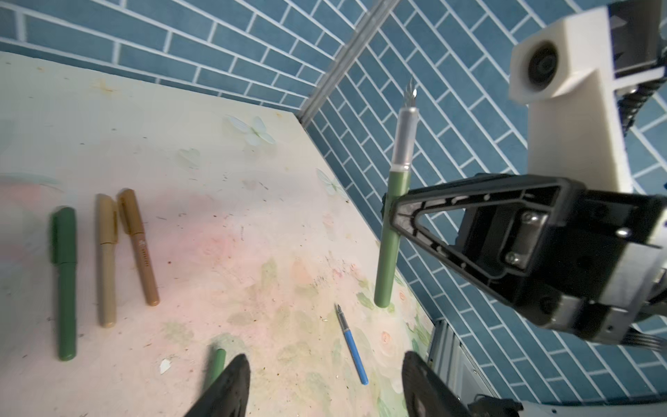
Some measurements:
**Question:** If y grows downward from the top of the photo, does the blue pen at 339,311 have a smaller y than the light green pen at 390,246?
**Answer:** no

**Question:** Cutting the photo along a vertical line between the light green pen at 390,246 and the green cap at 63,219, which half, right or left, would the green cap at 63,219 end up in?
**Answer:** left

**Question:** Which side of the blue pen at 339,311, right or left in the image, would need padding to protect it from a sideways knock against the green cap at 63,219?
**Answer:** left

**Question:** Cropping in from just one edge, from which edge, top or bottom, would the green cap at 63,219 survive longer than the blue pen at 339,311?
**Answer:** bottom

